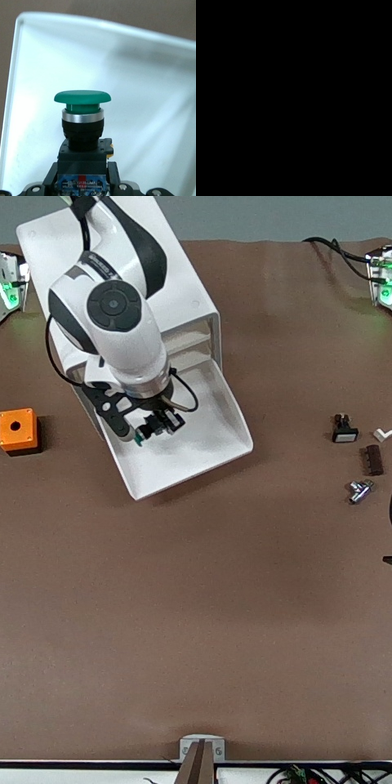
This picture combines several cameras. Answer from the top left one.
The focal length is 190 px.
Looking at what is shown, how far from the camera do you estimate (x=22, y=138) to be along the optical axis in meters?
0.228

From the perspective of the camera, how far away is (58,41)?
0.211 m

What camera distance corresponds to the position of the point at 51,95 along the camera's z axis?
22.1cm

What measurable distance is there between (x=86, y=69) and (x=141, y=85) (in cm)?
6.5

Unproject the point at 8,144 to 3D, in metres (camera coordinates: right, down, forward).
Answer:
(-0.109, 0.057, 0.230)

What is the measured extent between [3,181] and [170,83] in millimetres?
234

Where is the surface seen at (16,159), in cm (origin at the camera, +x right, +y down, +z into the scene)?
(-10.0, 7.6, 23.1)

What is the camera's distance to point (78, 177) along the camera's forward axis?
0.406 feet

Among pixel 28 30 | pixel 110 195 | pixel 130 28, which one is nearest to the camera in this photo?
pixel 110 195

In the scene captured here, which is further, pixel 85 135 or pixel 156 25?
pixel 156 25

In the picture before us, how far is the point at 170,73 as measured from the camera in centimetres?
21.6

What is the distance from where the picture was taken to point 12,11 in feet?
0.874

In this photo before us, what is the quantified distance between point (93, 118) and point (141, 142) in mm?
125

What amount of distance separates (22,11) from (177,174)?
0.299 meters

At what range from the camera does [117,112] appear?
0.224 meters

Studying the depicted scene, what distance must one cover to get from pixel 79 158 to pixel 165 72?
14.5 centimetres

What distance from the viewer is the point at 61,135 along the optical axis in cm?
23.1

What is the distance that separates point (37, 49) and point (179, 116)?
17.8 centimetres

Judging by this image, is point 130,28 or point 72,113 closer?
point 72,113

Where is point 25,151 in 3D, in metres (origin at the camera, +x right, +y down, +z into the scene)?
(-0.089, 0.065, 0.230)

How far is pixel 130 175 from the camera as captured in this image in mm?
239

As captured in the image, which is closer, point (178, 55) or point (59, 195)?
point (59, 195)

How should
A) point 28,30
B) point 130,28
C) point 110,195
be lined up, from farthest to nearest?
point 130,28 → point 28,30 → point 110,195
